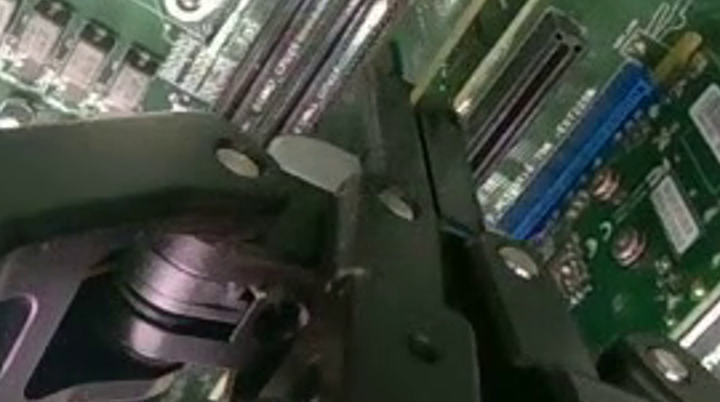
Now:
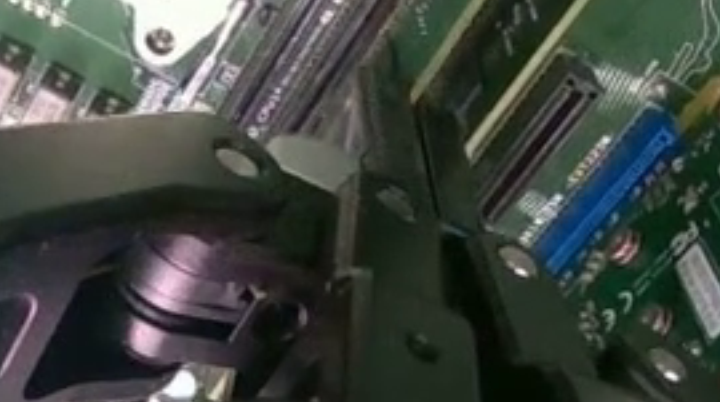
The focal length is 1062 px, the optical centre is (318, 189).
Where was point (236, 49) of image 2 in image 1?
[257, 7]
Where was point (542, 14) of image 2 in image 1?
out of view
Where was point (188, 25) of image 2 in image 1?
out of view
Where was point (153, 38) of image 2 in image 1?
out of view
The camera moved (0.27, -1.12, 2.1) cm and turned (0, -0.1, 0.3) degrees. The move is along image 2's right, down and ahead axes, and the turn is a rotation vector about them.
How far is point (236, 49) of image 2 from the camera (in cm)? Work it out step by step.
Same point in image 1: (257, 7)
Lens distortion: small
Without the rotation = (257, 7) rotated by (0, 0.1, -0.3) degrees = (258, 7)
Shift in y = 7 − 49 = -42 px
Pixels from centre = 7 − 189 = -182 px
Depth = (focal length × move down − pixels from centre × move ahead) / shift = (1062 × (-1.12) − (-182) × 2.1) / (-42) = (-1189.44 − (-382.2)) / (-42) = -807.24 / (-42) = 19.2 cm
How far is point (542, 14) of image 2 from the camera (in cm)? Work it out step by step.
Same point in image 1: out of view, so can't triangulate
Depth by eye ≈ 16.8 cm
